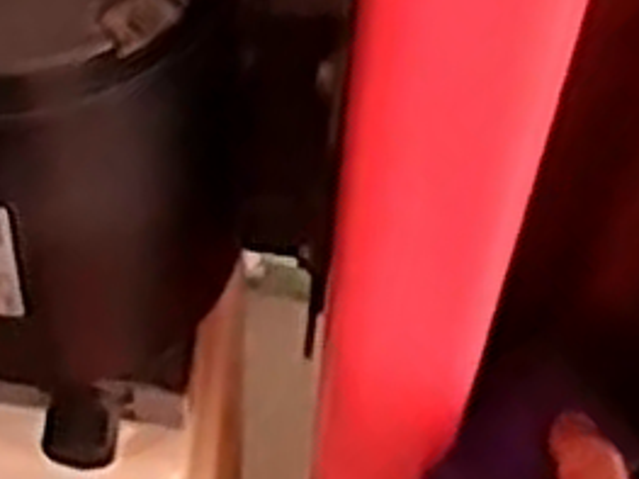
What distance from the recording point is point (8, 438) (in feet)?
2.37

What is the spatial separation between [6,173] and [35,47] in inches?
2.15

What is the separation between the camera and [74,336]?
23.55 inches

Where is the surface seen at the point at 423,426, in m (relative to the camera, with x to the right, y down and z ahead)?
(0.036, 0.065, 0.564)

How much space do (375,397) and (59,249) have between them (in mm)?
119

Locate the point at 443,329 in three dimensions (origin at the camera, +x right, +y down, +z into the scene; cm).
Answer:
(3.8, 2.8, 50.4)

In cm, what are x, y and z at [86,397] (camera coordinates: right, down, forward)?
(-9.4, 6.4, 64.0)

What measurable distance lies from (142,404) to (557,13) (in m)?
0.33

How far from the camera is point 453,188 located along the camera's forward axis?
435 millimetres

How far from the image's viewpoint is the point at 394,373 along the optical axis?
52.8 cm

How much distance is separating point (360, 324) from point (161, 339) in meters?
0.14

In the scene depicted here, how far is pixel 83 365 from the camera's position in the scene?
0.61 m

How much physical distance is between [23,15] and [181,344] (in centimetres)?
22.3

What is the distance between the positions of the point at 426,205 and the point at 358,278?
48 millimetres

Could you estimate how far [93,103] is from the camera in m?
0.47

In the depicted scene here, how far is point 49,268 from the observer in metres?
0.56

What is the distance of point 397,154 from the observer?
0.43 metres

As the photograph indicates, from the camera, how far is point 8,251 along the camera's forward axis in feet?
1.71
